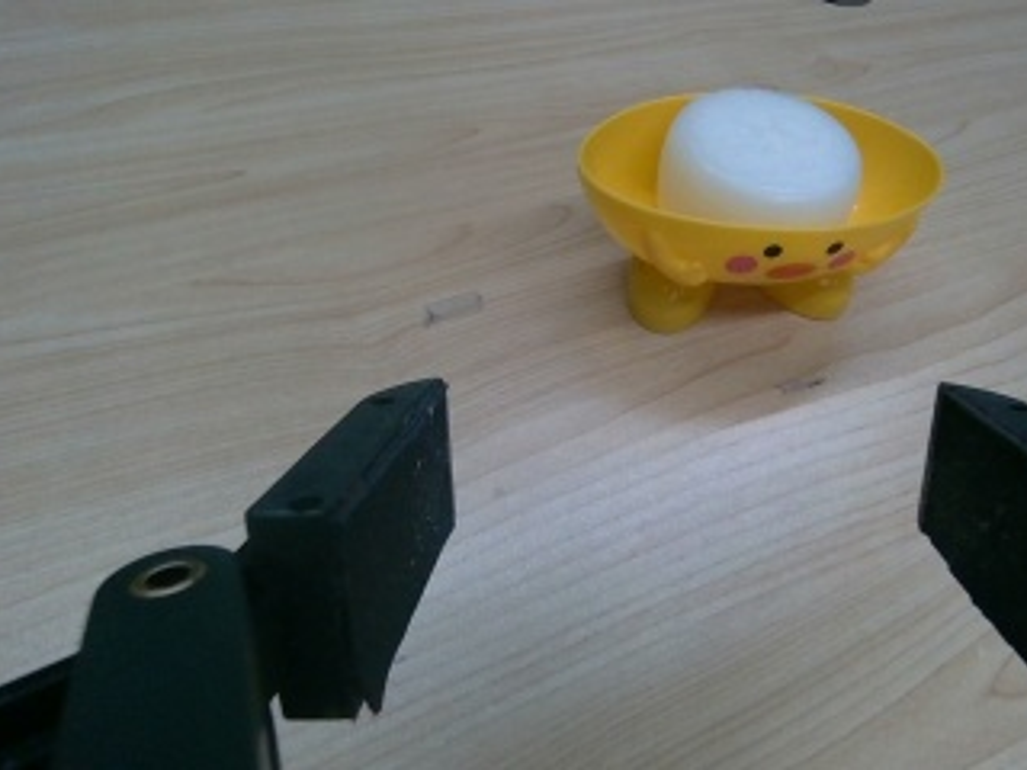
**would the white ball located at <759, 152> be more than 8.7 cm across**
no

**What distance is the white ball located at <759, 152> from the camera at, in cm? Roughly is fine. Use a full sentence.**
The white ball located at <759, 152> is at a depth of 22 cm.

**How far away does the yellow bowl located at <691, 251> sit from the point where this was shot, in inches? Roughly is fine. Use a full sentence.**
The yellow bowl located at <691, 251> has a depth from the camera of 8 in.

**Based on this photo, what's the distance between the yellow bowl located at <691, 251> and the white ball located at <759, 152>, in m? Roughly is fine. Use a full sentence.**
As the crow flies, the yellow bowl located at <691, 251> to the white ball located at <759, 152> is 0.04 m.

